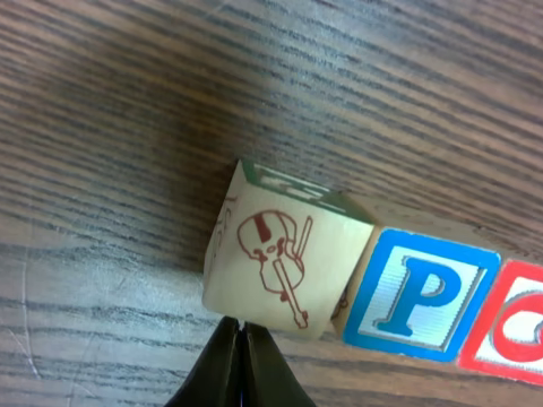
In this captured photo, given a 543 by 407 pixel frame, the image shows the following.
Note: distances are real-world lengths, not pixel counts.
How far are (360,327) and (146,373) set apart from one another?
0.075 m

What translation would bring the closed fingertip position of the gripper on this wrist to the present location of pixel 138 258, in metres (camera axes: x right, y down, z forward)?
(-0.031, -0.018, 0.012)

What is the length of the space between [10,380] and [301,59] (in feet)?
0.441

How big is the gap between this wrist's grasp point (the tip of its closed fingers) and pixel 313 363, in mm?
42

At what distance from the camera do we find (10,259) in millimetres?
101

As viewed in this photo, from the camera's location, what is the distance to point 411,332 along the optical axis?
0.088 meters

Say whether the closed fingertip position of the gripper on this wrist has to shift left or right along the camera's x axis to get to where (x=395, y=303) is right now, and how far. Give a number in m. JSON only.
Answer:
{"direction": "right", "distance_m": 0.036}

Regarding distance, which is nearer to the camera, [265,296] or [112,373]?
[265,296]

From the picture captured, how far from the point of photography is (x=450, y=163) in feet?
0.361

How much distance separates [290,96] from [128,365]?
0.323 ft

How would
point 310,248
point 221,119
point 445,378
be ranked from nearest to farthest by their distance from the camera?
point 310,248 < point 221,119 < point 445,378

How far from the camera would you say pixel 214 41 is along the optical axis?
9.2 centimetres

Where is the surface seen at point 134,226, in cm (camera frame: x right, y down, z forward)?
(-4.0, 0.7, 10.3)

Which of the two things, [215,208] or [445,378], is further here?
[445,378]

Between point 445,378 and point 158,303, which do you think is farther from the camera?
point 445,378

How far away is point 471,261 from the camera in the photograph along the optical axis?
0.084 metres

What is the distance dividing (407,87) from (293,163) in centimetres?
3.7

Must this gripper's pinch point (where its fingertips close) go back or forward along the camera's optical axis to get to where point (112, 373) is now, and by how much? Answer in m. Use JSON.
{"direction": "forward", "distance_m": 0.022}

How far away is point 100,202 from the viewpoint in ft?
0.328

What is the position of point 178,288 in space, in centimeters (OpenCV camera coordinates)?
(-2.9, 2.6, 11.1)

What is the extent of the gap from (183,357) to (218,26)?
0.100 metres

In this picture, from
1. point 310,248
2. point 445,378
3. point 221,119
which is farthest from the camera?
point 445,378

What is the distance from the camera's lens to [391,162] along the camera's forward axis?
0.353 ft

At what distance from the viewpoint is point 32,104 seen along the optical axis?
90 mm

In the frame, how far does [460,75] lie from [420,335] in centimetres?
6.9

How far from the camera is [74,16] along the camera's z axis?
8.6 centimetres

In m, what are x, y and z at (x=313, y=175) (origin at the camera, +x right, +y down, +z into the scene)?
(0.012, -0.008, 0.106)
